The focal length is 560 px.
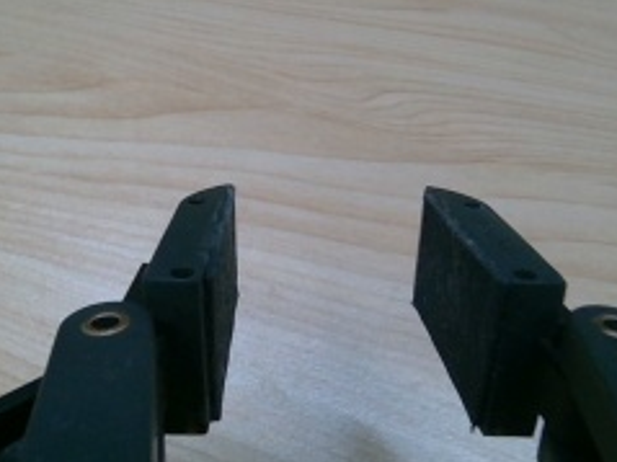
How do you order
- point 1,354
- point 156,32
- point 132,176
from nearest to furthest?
point 1,354 < point 132,176 < point 156,32

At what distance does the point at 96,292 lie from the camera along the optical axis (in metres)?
0.146

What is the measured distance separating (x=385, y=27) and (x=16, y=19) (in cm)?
16.0

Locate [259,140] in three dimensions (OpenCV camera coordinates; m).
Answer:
(-0.017, -0.031, 0.189)

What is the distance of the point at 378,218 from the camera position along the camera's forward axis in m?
0.170

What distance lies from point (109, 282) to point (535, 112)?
0.159 m

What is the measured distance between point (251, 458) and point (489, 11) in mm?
217

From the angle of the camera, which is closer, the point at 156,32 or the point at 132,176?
the point at 132,176

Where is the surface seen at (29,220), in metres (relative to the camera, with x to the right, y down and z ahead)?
(-0.083, -0.003, 0.161)

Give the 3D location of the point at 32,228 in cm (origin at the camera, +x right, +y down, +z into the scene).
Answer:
(-8.2, -0.1, 15.9)

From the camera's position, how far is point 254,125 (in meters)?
0.193

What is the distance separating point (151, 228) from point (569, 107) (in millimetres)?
157

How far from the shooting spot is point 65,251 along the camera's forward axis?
15.5 centimetres

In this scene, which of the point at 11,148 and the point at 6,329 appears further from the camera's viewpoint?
the point at 11,148

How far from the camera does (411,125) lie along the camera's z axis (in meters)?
0.198

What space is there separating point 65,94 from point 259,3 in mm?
98

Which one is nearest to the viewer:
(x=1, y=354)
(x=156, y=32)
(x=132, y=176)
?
(x=1, y=354)

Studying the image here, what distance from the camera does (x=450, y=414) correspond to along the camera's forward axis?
13.3 cm

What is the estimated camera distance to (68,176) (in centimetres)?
17.3

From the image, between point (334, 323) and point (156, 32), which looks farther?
point (156, 32)

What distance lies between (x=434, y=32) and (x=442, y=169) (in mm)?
85

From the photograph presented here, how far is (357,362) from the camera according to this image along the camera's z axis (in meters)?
0.140

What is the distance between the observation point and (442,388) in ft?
0.448
